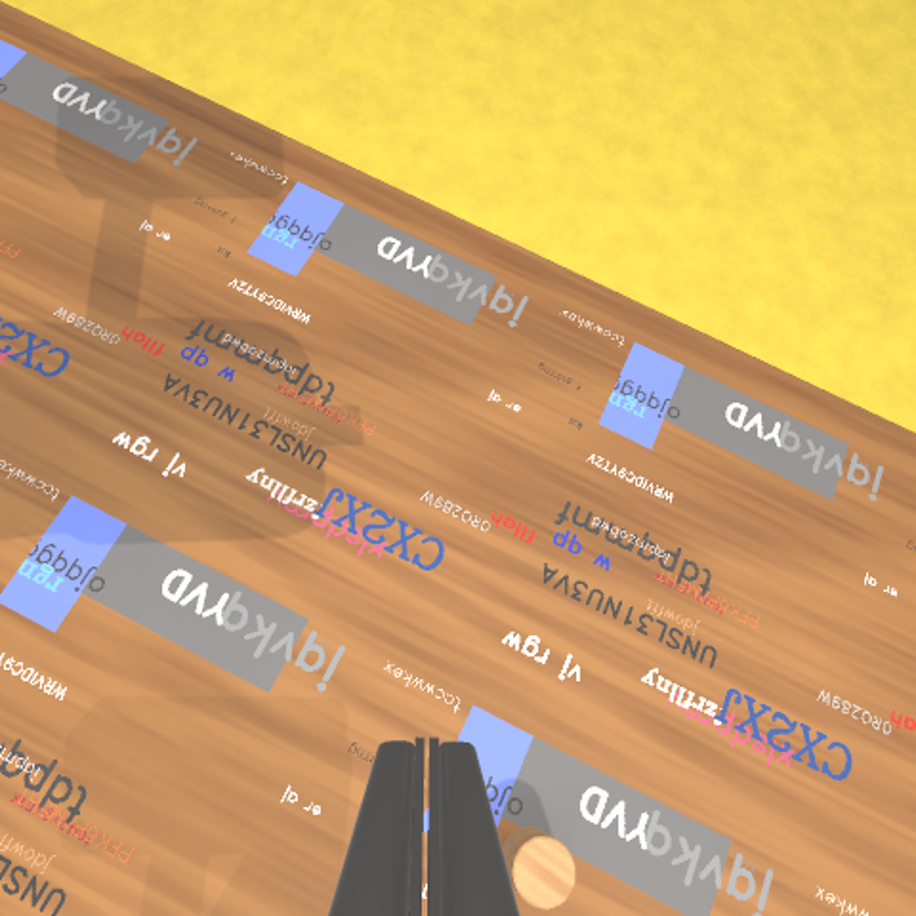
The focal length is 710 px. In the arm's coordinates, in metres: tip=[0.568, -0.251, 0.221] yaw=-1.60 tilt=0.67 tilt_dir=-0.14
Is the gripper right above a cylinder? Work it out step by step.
Cylinder: at (539, 867)
Going straight down, the gripper lands at: (392, 733)
Offset right in the image ≈ 0.043 m
Offset up in the image ≈ -0.035 m
Image right, in the arm's axes = (cos(yaw), sin(yaw)) = (cos(-1.60), sin(-1.60)) = (-0.029, -1.000)
Image up, in the arm's axes = (-sin(yaw), cos(yaw)) = (1.000, -0.029)
Move = offset right × image right + offset up × image up = 0.043 × (-0.029, -1.000) + (-0.035) × (1.000, -0.029) = (-0.036, -0.042) m
Target = tip + move = (0.568, -0.251) + (-0.036, -0.042) = (0.532, -0.293) m
Distance to move = √((-0.036)² + (-0.042)²) = 0.055 m
Lined up (within 0.02 m)? 0.055 ≥ 0.02, so no
